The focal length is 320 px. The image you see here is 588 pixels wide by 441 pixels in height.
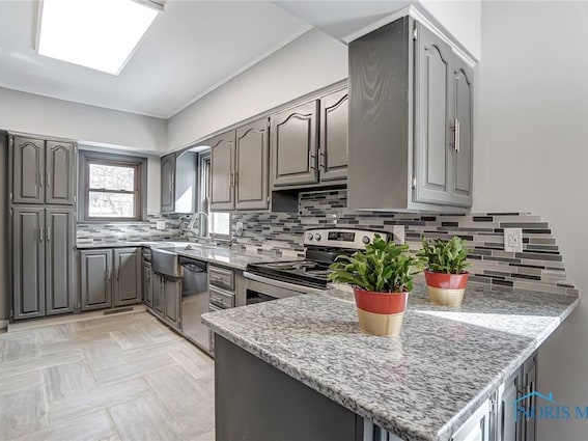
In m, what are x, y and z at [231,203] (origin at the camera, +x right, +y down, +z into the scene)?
(-0.58, -0.16, 2.98)

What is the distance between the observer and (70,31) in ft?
7.59

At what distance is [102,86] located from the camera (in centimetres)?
333

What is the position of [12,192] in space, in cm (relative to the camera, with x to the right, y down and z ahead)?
(-299, -30, 337)

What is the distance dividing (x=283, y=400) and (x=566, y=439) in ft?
4.62

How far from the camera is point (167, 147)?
4.40 meters

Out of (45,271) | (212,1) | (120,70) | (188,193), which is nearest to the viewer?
(212,1)

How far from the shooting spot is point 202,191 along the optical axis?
4369 mm

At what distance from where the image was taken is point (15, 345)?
305cm

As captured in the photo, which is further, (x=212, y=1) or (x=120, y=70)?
(x=120, y=70)

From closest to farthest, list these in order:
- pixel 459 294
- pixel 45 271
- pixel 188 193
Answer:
pixel 459 294 < pixel 45 271 < pixel 188 193

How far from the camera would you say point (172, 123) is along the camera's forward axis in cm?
426

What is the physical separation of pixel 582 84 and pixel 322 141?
4.20 feet

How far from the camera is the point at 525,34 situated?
154 cm

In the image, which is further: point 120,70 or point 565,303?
point 120,70

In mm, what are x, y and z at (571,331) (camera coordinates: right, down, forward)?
(1206, 481, 1390)

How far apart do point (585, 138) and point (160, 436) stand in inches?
101

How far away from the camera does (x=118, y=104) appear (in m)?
3.86

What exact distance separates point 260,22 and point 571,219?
85.6 inches

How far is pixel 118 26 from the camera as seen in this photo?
2.26 metres

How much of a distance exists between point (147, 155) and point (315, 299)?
4.08m

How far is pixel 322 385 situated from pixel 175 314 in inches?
117
